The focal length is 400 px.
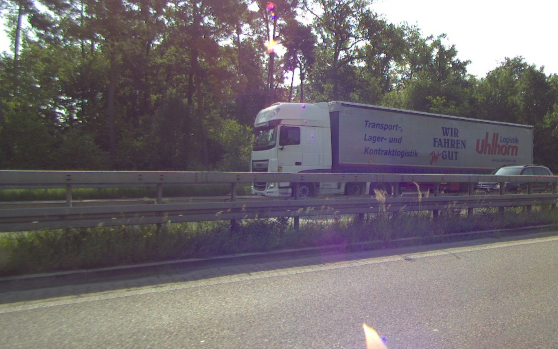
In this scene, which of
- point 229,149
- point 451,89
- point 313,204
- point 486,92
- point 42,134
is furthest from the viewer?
point 486,92

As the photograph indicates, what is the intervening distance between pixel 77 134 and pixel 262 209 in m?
28.1

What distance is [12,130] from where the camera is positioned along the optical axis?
35233 millimetres

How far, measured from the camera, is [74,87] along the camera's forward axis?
159 ft

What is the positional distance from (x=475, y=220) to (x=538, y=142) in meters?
17.3

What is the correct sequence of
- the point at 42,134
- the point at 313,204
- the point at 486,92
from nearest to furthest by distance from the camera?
1. the point at 313,204
2. the point at 42,134
3. the point at 486,92

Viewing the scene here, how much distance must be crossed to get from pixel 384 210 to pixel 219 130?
33.2 metres

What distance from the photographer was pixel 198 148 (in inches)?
1417

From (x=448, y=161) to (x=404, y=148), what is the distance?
2.91 metres

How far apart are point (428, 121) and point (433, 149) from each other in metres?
1.32

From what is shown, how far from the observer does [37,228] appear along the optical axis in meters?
5.71

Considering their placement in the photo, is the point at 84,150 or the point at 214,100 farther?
the point at 214,100

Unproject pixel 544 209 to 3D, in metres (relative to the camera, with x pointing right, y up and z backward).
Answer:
(7.55, -0.96, -10.68)

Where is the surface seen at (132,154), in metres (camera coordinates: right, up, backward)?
(-11.26, 1.49, -32.49)

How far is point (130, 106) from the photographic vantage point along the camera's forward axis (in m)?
55.8

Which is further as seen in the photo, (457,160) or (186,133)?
(186,133)

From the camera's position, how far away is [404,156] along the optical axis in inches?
704

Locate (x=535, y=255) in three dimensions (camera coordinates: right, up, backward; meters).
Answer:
(4.42, -1.34, -6.49)

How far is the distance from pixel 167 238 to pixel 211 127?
35746 millimetres

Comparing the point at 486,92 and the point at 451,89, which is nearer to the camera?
the point at 451,89

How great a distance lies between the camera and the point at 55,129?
1511 inches

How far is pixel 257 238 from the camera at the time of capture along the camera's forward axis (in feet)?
22.8

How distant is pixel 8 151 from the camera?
101 feet
